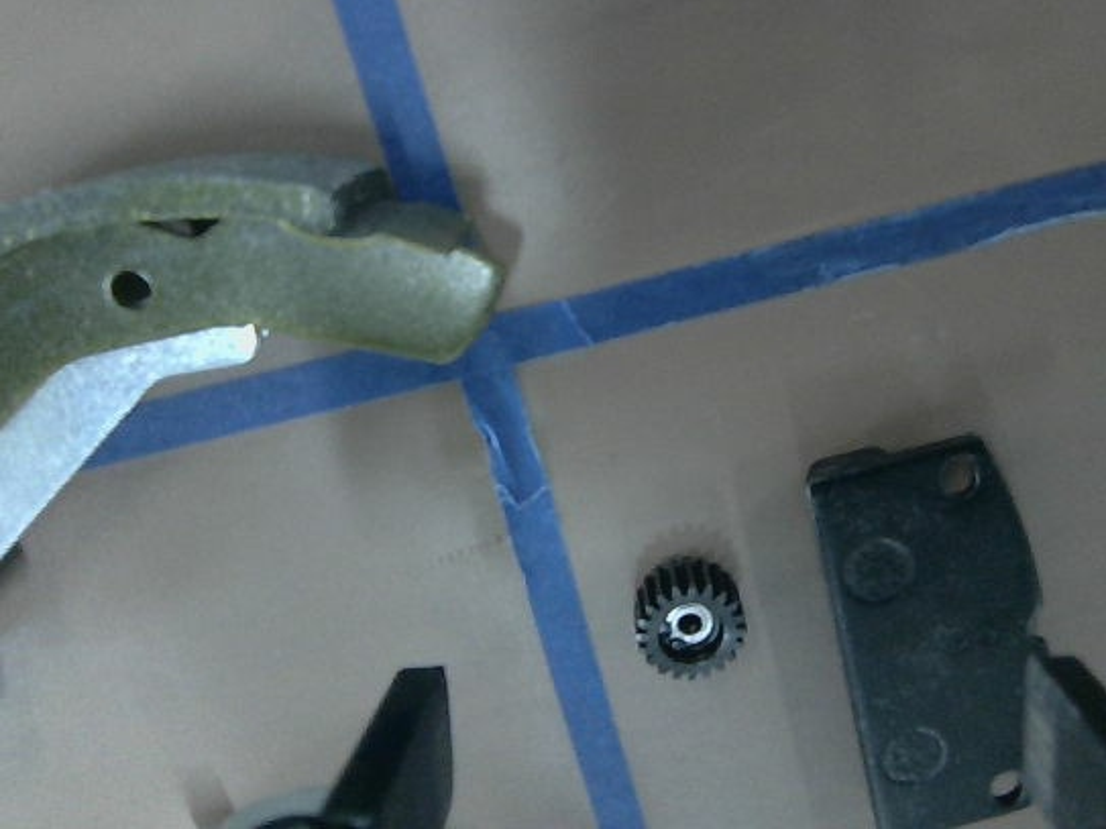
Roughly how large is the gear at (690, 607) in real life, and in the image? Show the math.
Physical size ≈ 2.4 cm
Edges: (690, 557), (690, 677)
Size in pixels = 677 - 557 = 120 px
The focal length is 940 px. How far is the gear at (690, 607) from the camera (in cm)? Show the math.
Depth = focal length · physical size / size in pixels = 940 · 2.4 / 120 = 18.8 cm
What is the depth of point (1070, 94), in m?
0.17
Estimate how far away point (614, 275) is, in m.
0.17
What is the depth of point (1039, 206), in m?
0.17
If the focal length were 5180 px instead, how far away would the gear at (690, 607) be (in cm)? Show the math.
Depth = focal length · physical size / size in pixels = 5180 · 2.4 / 120 = 103.6 cm
